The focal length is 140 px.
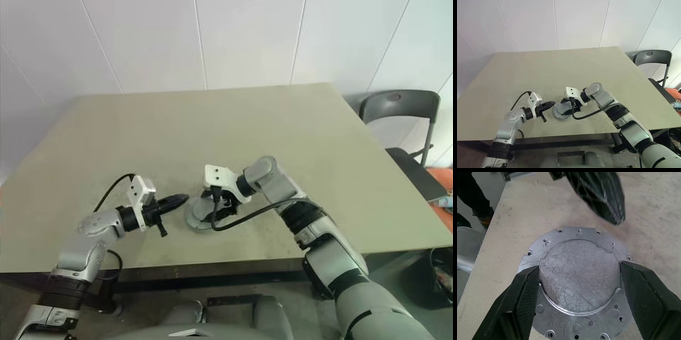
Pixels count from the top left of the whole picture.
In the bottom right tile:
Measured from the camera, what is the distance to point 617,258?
109 millimetres

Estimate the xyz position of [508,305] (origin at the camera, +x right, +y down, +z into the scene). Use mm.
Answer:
(-26, 22, 61)

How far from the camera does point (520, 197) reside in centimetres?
21.0

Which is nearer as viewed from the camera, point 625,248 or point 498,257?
point 625,248

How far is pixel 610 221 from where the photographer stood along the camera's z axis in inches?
3.99

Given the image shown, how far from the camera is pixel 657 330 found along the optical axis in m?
0.06

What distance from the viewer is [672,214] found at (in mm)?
197

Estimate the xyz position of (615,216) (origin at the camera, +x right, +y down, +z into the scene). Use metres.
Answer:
(0.034, -0.027, 0.095)

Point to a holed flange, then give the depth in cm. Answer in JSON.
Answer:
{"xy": [562, 315], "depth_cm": 9.1}

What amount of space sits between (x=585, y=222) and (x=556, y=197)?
0.06 metres

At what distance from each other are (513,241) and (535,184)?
10.7cm

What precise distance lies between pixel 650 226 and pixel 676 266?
0.202 feet

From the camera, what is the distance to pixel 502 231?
18.4 centimetres

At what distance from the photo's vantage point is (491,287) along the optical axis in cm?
15.1

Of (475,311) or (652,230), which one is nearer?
(475,311)

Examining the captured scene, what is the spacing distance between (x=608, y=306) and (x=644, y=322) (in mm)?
28

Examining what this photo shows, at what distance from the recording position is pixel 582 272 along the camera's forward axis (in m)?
0.10
